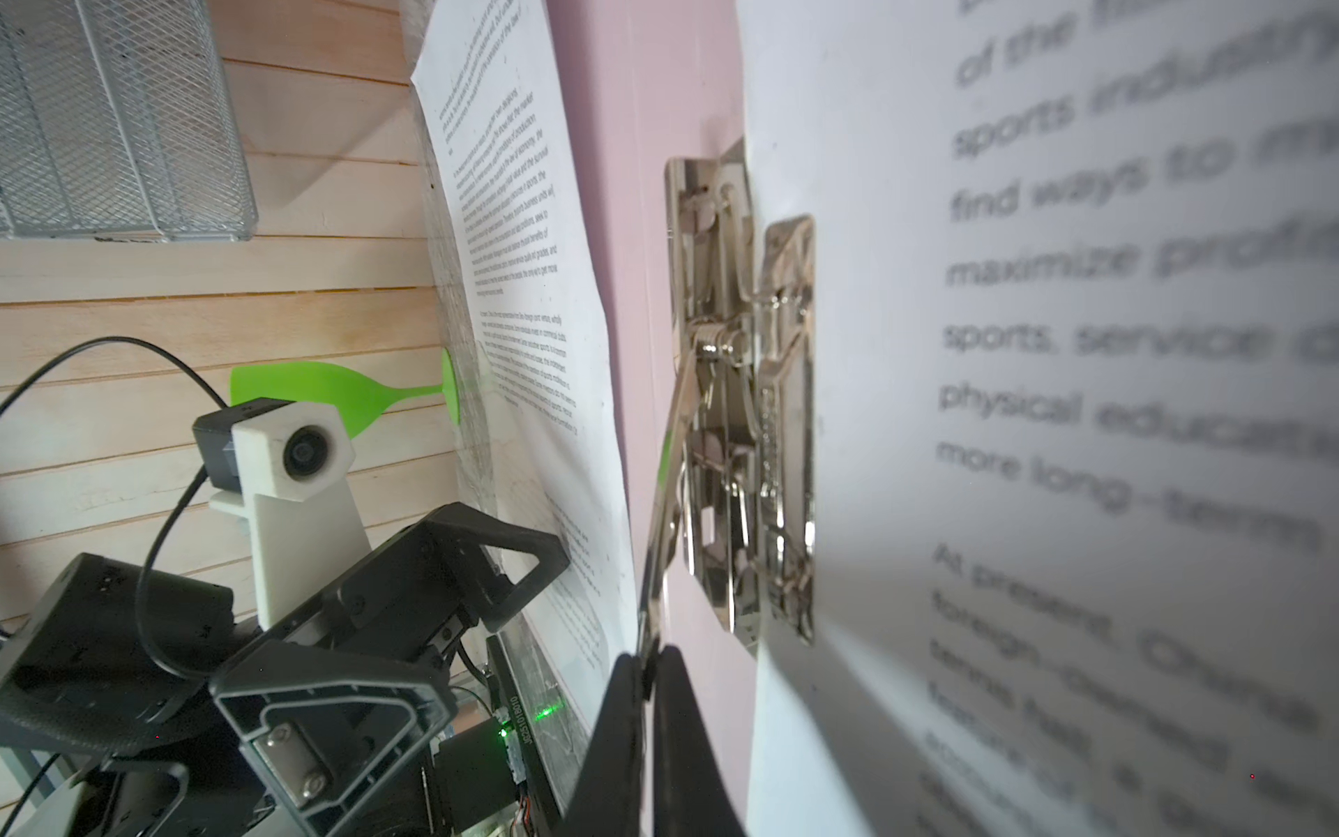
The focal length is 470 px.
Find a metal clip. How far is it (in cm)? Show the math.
Position in the image: (736, 466)
Endpoints: (727, 629), (730, 150)
Apparent span = sqrt((730 - 727)^2 + (629 - 150)^2) = 479 px
Physical span ≈ 8.4 cm
Depth = focal length * physical span / apparent span = 470 * 8.4 / 479 = 8.2 cm
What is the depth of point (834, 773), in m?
0.081
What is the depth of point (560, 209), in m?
0.143
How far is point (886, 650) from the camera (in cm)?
6.7
